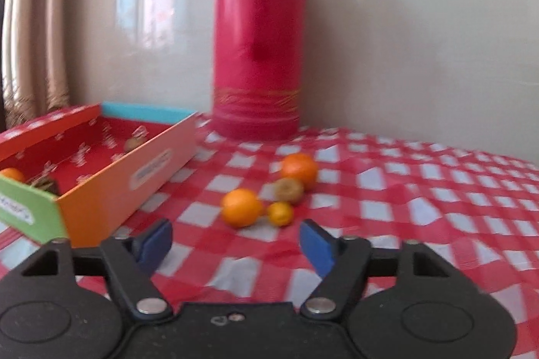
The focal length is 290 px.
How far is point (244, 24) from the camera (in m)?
0.350
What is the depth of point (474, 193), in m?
0.274
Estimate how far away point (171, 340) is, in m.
0.046
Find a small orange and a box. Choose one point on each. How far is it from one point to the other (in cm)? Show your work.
Small orange: pixel (279, 211), depth: about 22.5 cm
Box: pixel (102, 182), depth: about 18.9 cm
Offset across the image: about 13.3 cm
Depth offset = 22.5 - 18.9 = 3.6 cm
Distance = sqrt(offset across the image^2 + depth offset^2) = sqrt(13.3^2 + 3.6^2) = 13.8 cm
